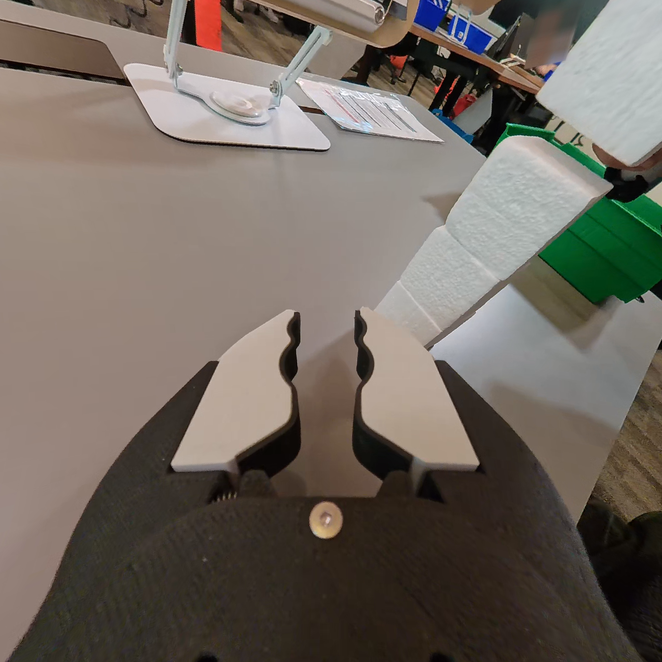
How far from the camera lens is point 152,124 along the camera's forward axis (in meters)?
0.292

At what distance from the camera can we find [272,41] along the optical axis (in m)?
3.054

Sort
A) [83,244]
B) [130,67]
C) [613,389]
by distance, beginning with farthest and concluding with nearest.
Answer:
1. [130,67]
2. [613,389]
3. [83,244]

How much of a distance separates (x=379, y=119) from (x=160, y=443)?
26.17 inches

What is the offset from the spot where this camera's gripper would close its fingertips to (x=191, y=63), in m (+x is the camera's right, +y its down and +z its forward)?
(-0.202, -0.381, 0.261)

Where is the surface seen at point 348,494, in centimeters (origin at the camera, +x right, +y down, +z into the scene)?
(1.0, 9.3, 15.8)

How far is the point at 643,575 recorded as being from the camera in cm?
20.8

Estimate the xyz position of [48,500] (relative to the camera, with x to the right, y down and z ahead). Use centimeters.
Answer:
(-12.0, 7.2, 11.8)

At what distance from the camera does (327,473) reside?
0.161 m

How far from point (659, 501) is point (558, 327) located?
1634 millimetres

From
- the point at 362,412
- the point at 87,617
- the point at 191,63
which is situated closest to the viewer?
the point at 87,617

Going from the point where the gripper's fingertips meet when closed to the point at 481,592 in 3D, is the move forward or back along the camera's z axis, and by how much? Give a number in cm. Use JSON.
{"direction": "back", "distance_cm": 10.2}

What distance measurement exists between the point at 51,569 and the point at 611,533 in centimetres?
40.3

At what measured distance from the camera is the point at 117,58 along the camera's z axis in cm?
34.3

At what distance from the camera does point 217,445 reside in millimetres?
67

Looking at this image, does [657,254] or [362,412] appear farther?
[657,254]

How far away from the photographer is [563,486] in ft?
0.689

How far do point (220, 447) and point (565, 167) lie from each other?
16.8cm

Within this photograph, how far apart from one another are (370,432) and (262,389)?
3.4 cm

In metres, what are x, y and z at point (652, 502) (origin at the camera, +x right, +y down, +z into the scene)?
(1.382, 0.737, 1.196)

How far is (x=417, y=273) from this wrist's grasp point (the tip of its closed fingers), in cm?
7.9

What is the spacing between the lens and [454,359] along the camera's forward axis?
247mm

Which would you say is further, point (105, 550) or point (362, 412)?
point (362, 412)

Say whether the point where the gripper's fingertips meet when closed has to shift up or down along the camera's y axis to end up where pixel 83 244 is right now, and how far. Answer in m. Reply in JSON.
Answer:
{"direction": "up", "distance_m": 0.050}

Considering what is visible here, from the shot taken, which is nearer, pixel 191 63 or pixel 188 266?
pixel 188 266

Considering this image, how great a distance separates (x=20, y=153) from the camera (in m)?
0.214

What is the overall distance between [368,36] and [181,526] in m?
0.437
